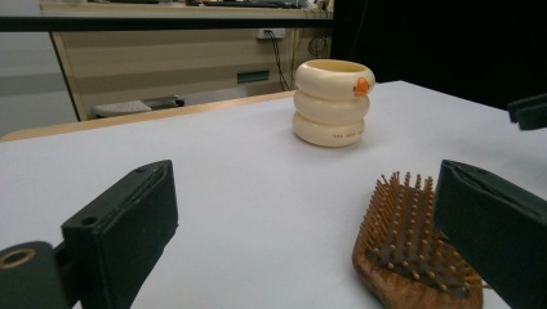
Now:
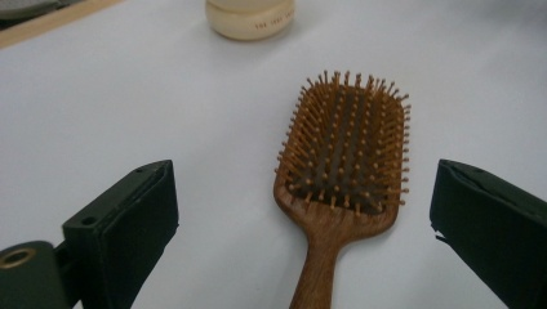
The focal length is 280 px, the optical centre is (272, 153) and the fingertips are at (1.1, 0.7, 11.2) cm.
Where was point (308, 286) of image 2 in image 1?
out of view
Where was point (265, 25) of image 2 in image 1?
[341, 136]
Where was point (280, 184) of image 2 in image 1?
[359, 252]
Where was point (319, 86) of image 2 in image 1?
[393, 182]
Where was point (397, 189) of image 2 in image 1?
[480, 278]
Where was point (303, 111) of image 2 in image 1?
[381, 198]
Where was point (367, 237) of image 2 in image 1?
out of view
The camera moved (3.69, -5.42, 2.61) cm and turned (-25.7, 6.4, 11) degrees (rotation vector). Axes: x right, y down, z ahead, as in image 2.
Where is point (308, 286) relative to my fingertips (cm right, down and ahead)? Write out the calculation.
Same point in image 1: out of view, so can't triangulate
Depth by eye ≈ 14.7 cm
Right of the camera = (x - centre x) · depth / focal length = (308 - 272) · 14.7 / 280 = 1.9 cm
Down from the camera = (y - centre y) · depth / focal length = (286 - 153) · 14.7 / 280 = 7.0 cm
From the fingertips = (right, down, depth) - fingertips = (1.9, 7.0, 14.7) - (1.1, 0.7, 11.2) = (0.8, 6.3, 3.5) cm
Between the fingers? no
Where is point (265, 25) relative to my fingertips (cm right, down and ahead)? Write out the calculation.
Same point in image 1: (341, 136)
Lens distortion: small
With the camera's turn undone = (341, 136) rotated by (25.7, -6.4, -11) degrees = (298, -13)
Parallax in y = -13 - 25 = -38 px
Pixels from centre = -13 - 153 = -166 px
Depth = (focal length · move down - pixels from centre · move ahead) / parallax = (280 · (-5.42) - (-166) · 2.61) / (-38) = (-1517.6 - (-433.26)) / (-38) = -1084.34 / (-38) = 28.5 cm
Right of the camera ≈ -0.8 cm
Down from the camera ≈ -13.2 cm
From the fingertips = (right, down, depth) - fingertips = (-0.8, -13.2, 28.5) - (1.1, 0.7, 11.2) = (-1.9, -13.9, 17.3) cm
Between the fingers? no
